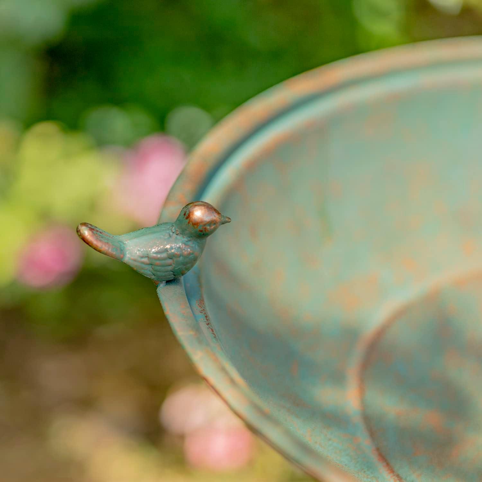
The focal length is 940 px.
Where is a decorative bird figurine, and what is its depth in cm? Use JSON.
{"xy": [159, 243], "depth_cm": 50.6}
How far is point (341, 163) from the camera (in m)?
0.592
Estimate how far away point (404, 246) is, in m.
0.605
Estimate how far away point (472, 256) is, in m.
0.610
